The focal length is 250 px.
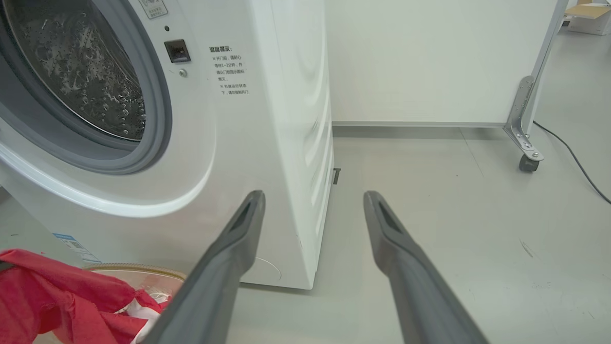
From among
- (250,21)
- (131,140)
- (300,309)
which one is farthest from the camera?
(300,309)

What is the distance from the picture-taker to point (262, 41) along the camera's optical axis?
0.249m

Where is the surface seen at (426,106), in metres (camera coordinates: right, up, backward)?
(0.417, 0.227, -0.903)

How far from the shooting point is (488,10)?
28.38 inches

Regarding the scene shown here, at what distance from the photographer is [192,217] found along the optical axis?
412 mm

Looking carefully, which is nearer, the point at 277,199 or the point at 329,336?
the point at 277,199

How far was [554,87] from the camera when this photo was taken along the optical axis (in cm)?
128.2

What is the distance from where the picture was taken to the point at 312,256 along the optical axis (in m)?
0.502

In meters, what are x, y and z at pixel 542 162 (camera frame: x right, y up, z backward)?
(0.776, 0.031, -0.816)

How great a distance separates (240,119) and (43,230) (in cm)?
97.0

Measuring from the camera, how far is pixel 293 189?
0.363 meters

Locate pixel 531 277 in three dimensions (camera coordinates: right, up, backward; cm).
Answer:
(49.2, -22.8, -52.0)

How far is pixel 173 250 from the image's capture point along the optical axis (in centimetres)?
48.9

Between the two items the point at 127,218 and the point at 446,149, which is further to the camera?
the point at 446,149

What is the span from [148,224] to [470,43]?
0.972 m

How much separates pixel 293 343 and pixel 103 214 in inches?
17.12

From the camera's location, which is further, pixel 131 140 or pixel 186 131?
pixel 131 140

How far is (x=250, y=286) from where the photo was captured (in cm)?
56.7

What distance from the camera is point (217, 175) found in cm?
34.5

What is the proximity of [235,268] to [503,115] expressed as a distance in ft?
3.553

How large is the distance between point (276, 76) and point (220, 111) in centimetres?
7.4

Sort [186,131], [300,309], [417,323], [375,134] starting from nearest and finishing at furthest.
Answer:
[417,323]
[186,131]
[300,309]
[375,134]

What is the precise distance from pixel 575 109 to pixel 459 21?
32.13 inches
